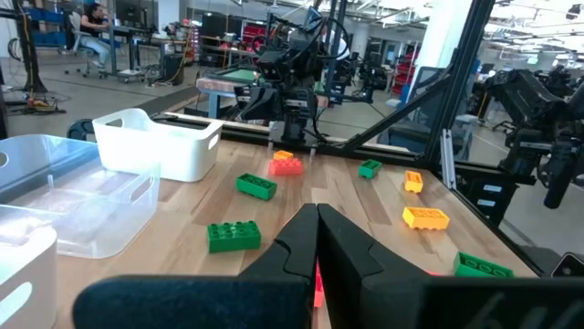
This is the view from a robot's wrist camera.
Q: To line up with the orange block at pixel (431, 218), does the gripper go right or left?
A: Right
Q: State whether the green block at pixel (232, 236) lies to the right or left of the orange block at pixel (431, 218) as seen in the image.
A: Left
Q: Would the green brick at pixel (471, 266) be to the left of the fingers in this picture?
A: No
